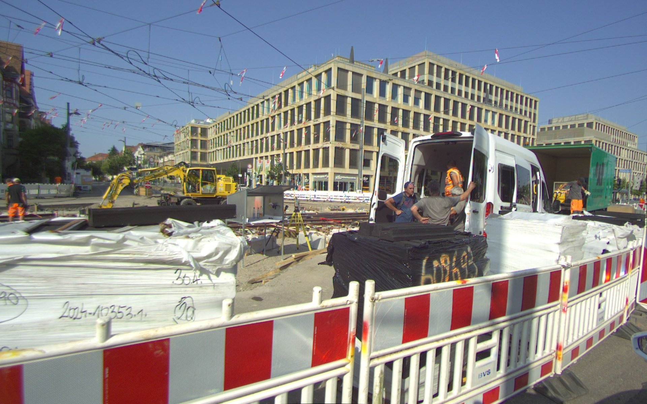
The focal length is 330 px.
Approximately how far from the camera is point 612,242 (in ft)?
16.0

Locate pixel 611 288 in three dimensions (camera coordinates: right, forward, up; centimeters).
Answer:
(419, 487, -119)

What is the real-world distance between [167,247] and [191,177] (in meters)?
22.6

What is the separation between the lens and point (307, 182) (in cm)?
5425

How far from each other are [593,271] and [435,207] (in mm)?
2184

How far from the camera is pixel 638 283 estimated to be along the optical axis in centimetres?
454

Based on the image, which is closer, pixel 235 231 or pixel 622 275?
pixel 622 275

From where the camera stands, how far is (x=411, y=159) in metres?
7.36

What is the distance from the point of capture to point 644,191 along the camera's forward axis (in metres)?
21.5

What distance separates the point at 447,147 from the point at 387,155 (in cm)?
202

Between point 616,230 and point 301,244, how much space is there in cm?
843

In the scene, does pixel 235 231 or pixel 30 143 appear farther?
pixel 30 143

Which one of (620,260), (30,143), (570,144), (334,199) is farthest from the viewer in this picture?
(30,143)

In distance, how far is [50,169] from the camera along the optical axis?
43.6 meters

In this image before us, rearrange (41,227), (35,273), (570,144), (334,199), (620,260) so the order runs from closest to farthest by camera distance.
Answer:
(620,260)
(35,273)
(41,227)
(570,144)
(334,199)

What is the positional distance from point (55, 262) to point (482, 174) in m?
8.49

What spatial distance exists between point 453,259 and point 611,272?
12.5 feet

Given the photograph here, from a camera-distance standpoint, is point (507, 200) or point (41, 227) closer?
point (507, 200)

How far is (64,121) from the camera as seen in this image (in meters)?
49.9

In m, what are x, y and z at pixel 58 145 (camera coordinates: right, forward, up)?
(-39.62, 49.08, 8.44)

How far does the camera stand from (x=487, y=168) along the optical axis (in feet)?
20.0

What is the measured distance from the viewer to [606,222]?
4814mm

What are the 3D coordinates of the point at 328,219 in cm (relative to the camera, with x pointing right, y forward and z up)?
(11, 1565, -68)
